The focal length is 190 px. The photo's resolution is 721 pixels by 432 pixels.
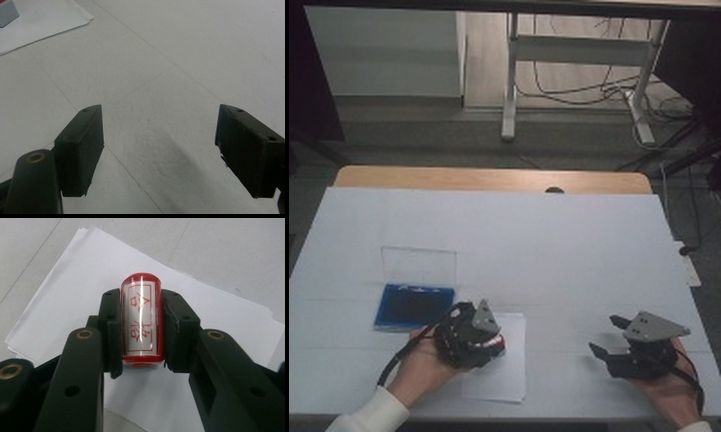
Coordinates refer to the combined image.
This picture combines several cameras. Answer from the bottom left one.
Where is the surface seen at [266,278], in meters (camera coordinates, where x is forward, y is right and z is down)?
(0.152, 0.093, -0.035)

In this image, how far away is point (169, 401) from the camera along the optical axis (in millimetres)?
122

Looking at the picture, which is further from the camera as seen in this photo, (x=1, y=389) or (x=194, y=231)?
(x=194, y=231)

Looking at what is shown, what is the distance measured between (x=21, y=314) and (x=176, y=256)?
120 millimetres

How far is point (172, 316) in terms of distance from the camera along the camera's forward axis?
9.1cm

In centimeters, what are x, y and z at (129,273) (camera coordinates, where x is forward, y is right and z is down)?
(14.0, -1.0, -3.7)

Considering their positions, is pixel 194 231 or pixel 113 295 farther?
pixel 194 231

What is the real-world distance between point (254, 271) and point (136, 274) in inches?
3.91

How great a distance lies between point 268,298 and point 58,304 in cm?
15.1

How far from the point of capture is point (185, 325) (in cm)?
8.4

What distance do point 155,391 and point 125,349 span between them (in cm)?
4.1

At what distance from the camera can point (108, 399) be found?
0.389 ft

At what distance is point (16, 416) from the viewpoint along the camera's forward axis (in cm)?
5.0

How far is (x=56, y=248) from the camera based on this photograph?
0.141 meters

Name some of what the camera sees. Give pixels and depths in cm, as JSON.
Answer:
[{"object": "red stamp", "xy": [141, 319], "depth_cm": 10.1}]

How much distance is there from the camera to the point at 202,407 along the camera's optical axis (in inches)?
3.02

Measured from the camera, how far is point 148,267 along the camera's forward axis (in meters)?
0.142

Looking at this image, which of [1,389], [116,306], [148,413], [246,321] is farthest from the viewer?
[246,321]
